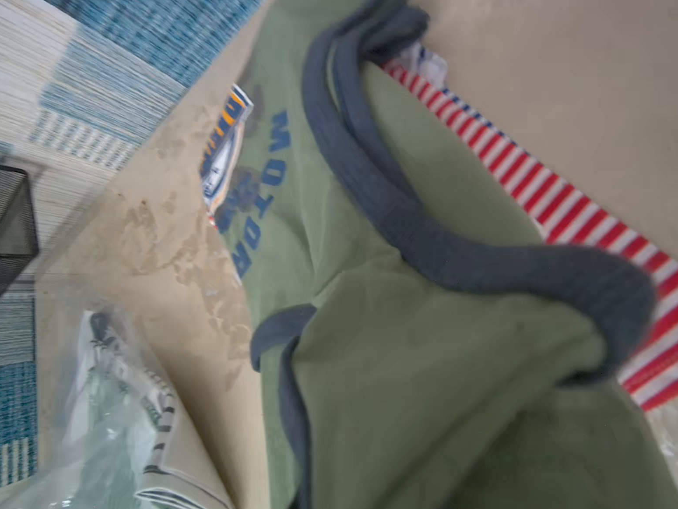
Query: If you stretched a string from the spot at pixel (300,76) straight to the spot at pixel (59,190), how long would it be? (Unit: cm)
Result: 51.8
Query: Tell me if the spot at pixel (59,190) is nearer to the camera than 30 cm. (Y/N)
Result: N
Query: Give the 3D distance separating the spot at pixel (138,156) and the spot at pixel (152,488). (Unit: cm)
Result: 40.1
